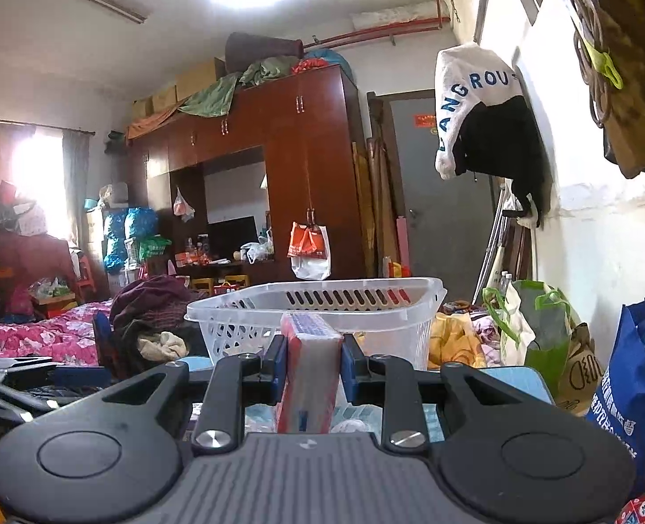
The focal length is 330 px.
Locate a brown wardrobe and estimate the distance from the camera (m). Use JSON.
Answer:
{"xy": [295, 167], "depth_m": 2.668}

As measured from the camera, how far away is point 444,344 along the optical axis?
106.0cm

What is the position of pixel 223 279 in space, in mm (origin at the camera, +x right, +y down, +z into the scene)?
(-927, 164, 3012)

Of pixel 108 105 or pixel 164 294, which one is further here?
pixel 108 105

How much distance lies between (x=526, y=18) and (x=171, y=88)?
138.79 inches

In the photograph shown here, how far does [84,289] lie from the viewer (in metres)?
2.868

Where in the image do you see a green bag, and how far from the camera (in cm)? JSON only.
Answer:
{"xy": [539, 322], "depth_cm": 67.0}

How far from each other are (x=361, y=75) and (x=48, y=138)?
356.6cm

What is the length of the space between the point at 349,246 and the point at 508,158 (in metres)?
1.590

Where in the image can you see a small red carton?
(641, 518)

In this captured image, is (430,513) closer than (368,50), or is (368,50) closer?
(430,513)

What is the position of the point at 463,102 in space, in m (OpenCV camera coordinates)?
(0.557, -0.623, 1.101)

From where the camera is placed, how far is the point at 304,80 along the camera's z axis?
99.91 inches

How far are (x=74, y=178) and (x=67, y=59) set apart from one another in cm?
146.8

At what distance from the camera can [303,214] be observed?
2.691m

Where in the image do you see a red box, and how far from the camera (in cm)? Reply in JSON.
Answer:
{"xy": [310, 389], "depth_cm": 11.8}

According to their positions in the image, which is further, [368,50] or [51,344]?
[368,50]

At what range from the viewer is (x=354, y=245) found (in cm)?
258.8

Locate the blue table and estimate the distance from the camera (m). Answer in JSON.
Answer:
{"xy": [525, 380], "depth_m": 0.327}

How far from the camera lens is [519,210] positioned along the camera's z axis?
1.231 m

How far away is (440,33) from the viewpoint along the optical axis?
2.522 metres

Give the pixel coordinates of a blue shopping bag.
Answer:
[627, 389]

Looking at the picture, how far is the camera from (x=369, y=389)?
0.300 ft
